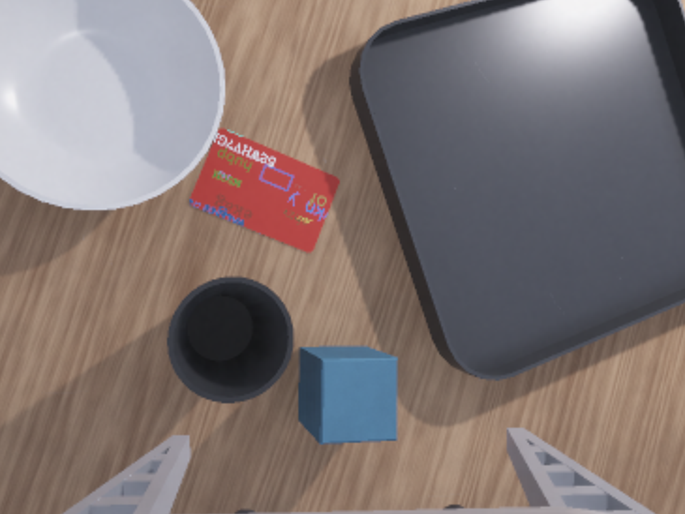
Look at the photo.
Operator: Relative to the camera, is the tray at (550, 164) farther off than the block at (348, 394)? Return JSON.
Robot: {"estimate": true}
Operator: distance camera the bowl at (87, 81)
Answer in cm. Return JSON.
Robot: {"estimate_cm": 43.6}
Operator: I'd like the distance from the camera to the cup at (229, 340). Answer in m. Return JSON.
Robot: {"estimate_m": 0.455}
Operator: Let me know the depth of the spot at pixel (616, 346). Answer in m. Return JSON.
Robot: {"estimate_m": 0.529}
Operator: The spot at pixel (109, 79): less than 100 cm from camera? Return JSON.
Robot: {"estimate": true}
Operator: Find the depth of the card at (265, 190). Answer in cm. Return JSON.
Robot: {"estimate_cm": 46.5}
